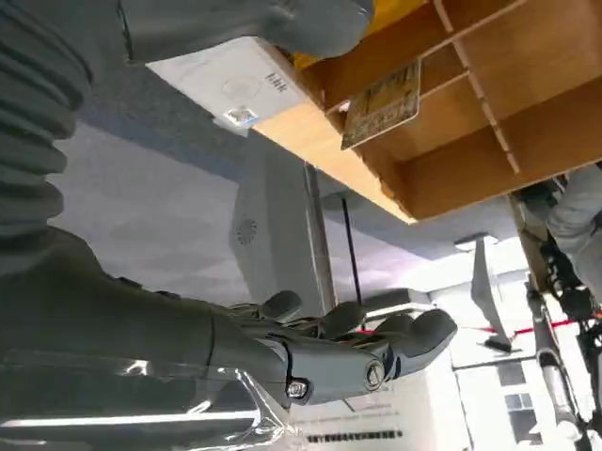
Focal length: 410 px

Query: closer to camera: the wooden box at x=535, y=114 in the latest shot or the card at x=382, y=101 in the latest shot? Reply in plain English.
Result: The card is nearer the lens.
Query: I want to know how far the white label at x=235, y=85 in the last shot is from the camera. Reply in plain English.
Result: Roughly 33.3 centimeters from the viewpoint.
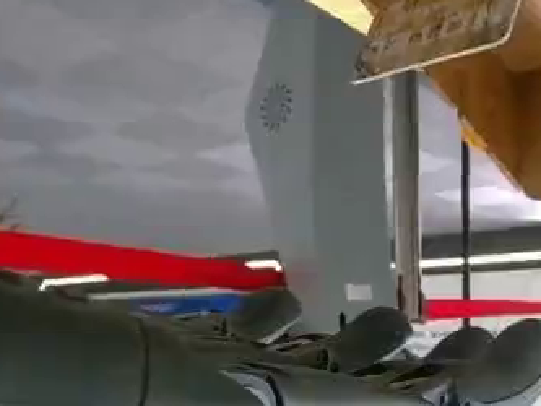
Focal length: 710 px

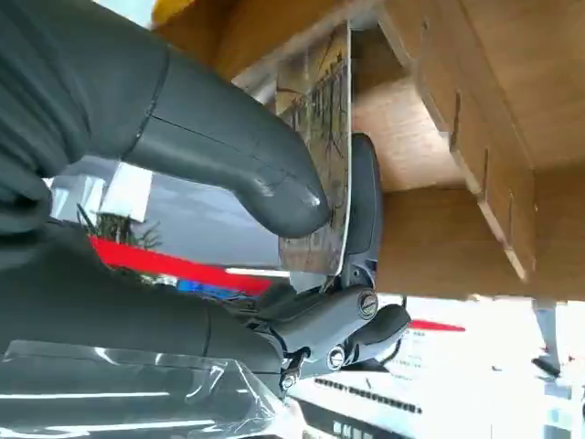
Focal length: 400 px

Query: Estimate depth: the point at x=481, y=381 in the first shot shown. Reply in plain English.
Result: Roughly 544.8 centimeters from the viewpoint.
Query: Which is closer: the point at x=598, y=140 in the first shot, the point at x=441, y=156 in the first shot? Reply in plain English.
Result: That would be the point at x=598, y=140 in the first shot.
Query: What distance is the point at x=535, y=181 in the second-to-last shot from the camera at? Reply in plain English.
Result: The depth is 30.2 centimeters.
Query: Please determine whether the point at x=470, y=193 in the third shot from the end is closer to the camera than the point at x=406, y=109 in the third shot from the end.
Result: No.
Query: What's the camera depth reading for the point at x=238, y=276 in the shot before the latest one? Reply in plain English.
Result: That's 121.6 centimeters.
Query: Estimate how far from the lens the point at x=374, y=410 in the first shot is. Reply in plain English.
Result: 520.8 centimeters or so.
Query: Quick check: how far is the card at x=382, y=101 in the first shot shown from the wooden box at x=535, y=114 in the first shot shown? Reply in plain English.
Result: 15.2 centimeters
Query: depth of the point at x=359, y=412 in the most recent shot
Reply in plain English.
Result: I'd estimate 534.9 centimeters.
